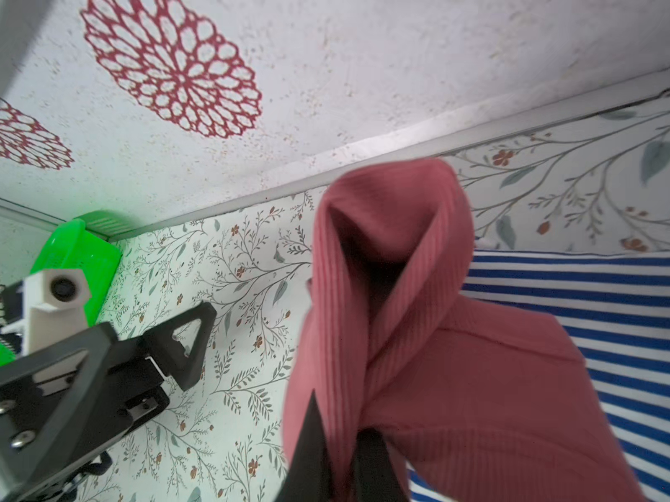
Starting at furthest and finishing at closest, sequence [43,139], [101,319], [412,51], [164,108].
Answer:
[101,319] > [43,139] > [164,108] > [412,51]

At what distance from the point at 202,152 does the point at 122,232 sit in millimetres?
480

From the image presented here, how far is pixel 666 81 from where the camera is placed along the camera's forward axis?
7.89 inches

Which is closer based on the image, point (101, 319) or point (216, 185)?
point (216, 185)

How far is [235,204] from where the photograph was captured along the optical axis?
1.570 ft

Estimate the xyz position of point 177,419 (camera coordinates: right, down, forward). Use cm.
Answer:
(-20.6, 20.6, 37.7)

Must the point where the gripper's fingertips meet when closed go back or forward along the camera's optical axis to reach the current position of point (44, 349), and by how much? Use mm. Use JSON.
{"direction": "forward", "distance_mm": 74}

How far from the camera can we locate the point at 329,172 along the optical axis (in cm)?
38.2

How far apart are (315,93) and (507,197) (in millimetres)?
212

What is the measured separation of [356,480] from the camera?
0.205 ft

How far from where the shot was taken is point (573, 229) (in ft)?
0.651

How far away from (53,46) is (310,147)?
27.9 cm

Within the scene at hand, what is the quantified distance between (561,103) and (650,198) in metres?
0.108

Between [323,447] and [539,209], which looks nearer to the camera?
[323,447]

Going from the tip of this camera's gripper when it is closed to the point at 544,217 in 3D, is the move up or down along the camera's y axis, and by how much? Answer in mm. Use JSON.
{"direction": "up", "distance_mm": 72}

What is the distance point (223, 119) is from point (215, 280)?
8.51 inches

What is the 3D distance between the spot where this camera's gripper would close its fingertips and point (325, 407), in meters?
0.025

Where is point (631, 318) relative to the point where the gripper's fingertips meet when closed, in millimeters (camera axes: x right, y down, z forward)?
(177, -10, 69)

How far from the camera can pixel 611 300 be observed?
17.2cm

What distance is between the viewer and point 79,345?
0.170m

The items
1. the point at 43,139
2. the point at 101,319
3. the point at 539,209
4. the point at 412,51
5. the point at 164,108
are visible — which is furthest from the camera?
the point at 101,319

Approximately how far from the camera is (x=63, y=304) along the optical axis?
9.19 inches

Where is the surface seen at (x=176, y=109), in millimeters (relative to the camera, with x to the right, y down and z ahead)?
(-196, -164, 349)

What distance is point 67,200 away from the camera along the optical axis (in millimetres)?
646

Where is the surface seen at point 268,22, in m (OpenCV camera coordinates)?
(-0.057, -0.184, 0.237)

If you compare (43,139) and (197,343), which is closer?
(197,343)

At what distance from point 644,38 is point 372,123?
0.734 feet
